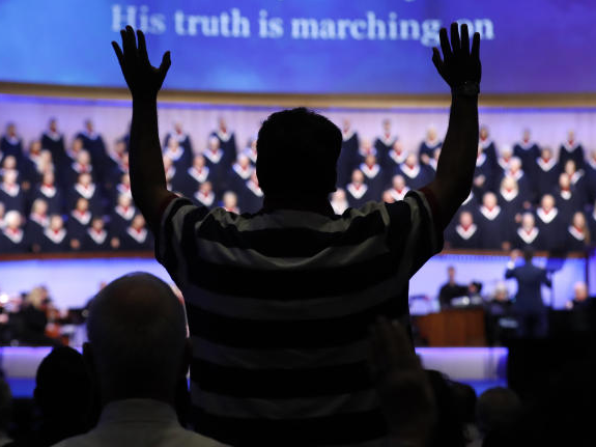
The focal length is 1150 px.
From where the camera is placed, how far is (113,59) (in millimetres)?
17009

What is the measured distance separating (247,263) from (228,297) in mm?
62

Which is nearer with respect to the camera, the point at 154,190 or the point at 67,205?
the point at 154,190

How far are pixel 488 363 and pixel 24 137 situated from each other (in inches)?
360

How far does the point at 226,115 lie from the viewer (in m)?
17.4

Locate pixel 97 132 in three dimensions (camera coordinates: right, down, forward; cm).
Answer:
(-296, -135, 1696)

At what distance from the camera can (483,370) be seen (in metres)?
9.70

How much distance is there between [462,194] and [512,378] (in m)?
2.39

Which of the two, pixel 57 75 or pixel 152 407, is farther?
pixel 57 75

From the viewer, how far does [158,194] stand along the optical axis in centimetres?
207

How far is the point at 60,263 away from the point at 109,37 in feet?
14.8

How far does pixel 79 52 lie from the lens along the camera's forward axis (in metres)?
16.7

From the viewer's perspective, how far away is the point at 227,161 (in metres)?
15.2

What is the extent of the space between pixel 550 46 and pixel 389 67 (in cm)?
251

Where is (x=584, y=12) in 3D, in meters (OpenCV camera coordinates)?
(4.40, -3.24, 17.77)

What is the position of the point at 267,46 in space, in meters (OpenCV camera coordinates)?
(-0.45, -2.67, 17.27)

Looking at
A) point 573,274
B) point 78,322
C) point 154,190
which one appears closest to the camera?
point 154,190

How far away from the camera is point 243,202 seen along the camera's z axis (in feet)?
48.2

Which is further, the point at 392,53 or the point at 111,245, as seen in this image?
the point at 392,53

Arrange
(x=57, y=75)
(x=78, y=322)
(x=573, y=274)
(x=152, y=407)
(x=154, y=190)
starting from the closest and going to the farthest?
(x=152, y=407)
(x=154, y=190)
(x=78, y=322)
(x=573, y=274)
(x=57, y=75)

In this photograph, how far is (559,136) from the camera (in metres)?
17.9

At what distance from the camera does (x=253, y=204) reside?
1475 cm

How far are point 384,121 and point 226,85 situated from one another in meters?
2.43
